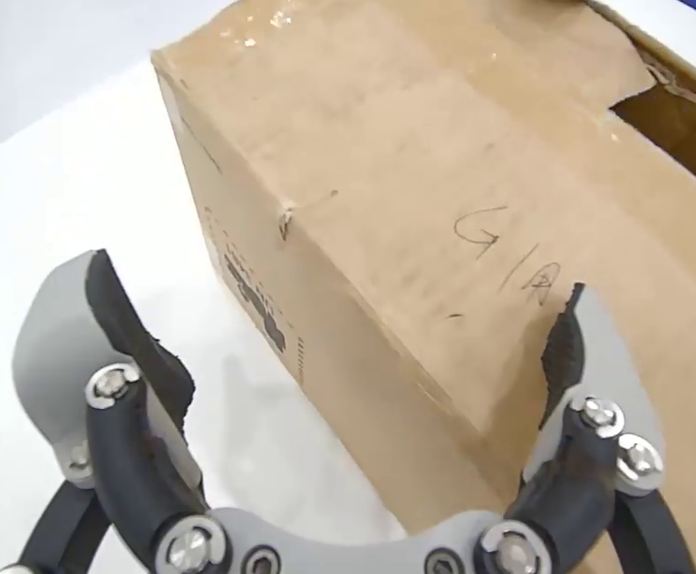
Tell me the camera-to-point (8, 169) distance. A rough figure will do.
0.32 metres
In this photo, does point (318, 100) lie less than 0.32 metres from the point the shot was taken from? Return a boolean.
true
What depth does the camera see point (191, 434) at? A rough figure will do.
0.26 metres
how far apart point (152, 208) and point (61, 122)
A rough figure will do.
0.12 metres
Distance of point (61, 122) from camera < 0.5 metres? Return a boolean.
true
